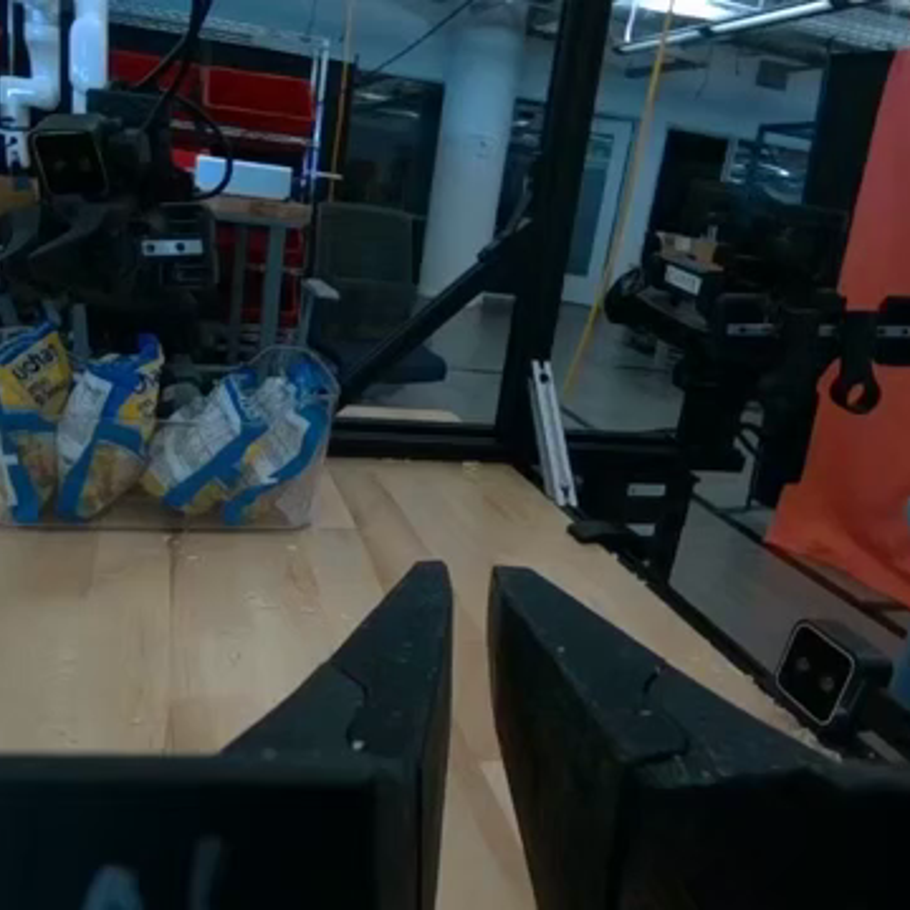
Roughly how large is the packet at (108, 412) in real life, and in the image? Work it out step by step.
Physical size ~ 10.9 cm
Edge pixels: (97, 511), (115, 358)
Size in pixels = sqrt((115 - 97)**2 + (511 - 358)**2) = 154 px
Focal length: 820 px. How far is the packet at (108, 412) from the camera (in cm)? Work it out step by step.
Depth = focal length * physical size / size in pixels = 820 * 10.9 / 154 = 58.0 cm
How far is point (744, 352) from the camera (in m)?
0.808
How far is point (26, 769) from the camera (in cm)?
3.6
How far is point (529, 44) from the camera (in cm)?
463.1
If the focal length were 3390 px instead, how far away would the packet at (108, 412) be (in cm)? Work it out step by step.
Depth = focal length * physical size / size in pixels = 3390 * 10.9 / 154 = 239.9 cm
